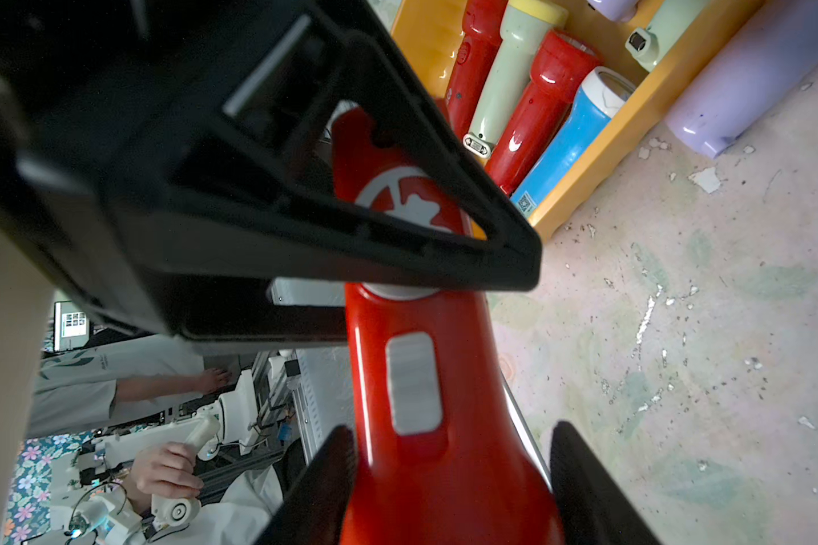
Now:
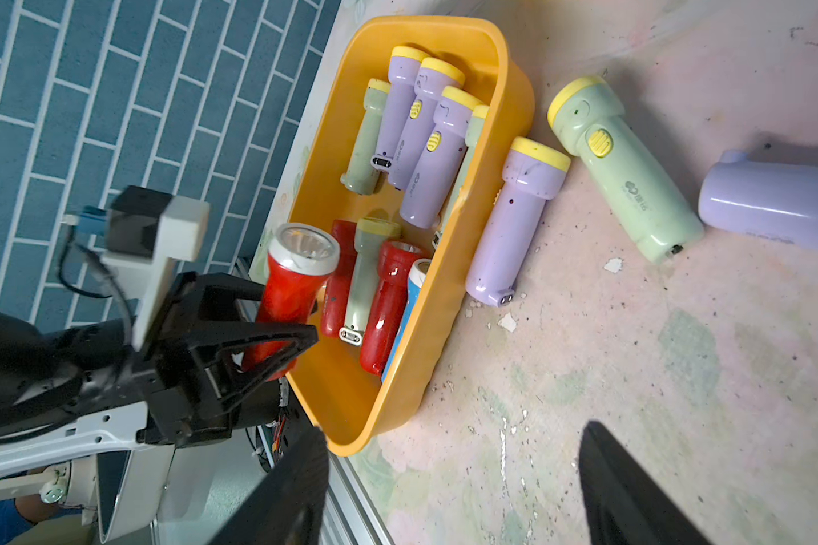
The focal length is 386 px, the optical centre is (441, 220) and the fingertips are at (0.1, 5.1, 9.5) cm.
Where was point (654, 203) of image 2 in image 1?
out of view
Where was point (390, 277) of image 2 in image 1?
[545, 84]
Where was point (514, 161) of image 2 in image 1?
out of view
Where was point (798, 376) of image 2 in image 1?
out of view
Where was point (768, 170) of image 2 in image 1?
out of view
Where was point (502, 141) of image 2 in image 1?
out of view
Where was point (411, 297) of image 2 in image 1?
[575, 117]
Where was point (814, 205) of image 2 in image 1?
out of view
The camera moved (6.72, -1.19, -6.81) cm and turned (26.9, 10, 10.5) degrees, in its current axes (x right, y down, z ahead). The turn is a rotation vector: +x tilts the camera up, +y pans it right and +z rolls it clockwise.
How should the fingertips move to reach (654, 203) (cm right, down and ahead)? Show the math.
In image 1: out of view, so can't triangulate
Depth by eye ~ 22.4 cm
Right of the camera = (x - centre x) * depth / focal length = (654 - 441) * 22.4 / 386 = 12.4 cm
Down from the camera = (y - centre y) * depth / focal length = (203 - 220) * 22.4 / 386 = -1.0 cm
Offset = (right, down, depth) - fingertips = (12.4, -1.0, 22.4) - (0.1, 5.1, 9.5) = (12.3, -6.1, 12.9) cm
If I closed now, would that point be between the fingertips? no
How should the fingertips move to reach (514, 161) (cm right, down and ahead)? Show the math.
In image 1: out of view, so can't triangulate
Depth by eye ~ 28.3 cm
Right of the camera ~ 5.3 cm
Down from the camera ~ -4.0 cm
Offset = (right, down, depth) - fingertips = (5.3, -4.0, 28.3) - (0.1, 5.1, 9.5) = (5.2, -9.1, 18.8) cm
If I closed now, would that point be between the fingertips? no
